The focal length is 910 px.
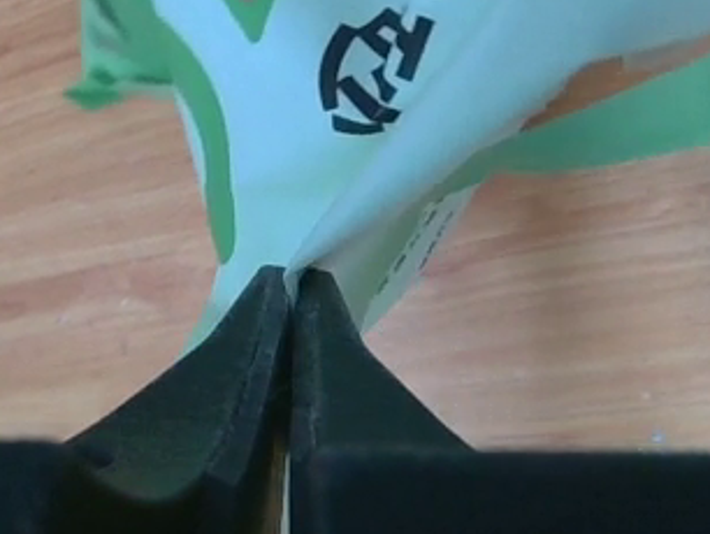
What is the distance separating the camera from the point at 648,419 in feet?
0.966

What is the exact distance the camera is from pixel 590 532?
0.034 meters

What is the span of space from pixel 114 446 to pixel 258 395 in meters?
0.020

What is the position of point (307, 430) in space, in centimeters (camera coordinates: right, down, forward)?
(-0.4, 1.5, 8.6)

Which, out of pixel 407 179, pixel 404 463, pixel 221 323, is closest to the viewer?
pixel 404 463

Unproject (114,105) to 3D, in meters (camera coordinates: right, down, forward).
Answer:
(-0.091, -0.061, 0.336)

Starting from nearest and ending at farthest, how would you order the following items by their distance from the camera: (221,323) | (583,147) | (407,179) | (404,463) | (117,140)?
1. (404,463)
2. (221,323)
3. (407,179)
4. (583,147)
5. (117,140)

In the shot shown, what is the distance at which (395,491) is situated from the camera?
0.034 m

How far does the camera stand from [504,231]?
0.298m

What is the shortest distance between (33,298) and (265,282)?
251 mm

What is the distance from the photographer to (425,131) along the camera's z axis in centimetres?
16.2

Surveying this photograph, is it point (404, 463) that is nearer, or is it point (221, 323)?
point (404, 463)

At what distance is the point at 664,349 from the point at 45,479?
0.901ft

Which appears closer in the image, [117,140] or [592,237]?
[592,237]

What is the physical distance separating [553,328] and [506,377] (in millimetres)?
23

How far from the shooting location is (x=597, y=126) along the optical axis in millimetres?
277

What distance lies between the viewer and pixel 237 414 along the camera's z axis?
0.295ft

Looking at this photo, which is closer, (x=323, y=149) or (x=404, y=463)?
(x=404, y=463)

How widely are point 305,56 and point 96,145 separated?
18.4 centimetres

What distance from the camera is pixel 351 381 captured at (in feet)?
0.324

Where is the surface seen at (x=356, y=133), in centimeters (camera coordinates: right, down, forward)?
(0.0, -2.7, 17.9)

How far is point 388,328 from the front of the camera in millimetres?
317

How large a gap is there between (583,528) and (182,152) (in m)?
0.309
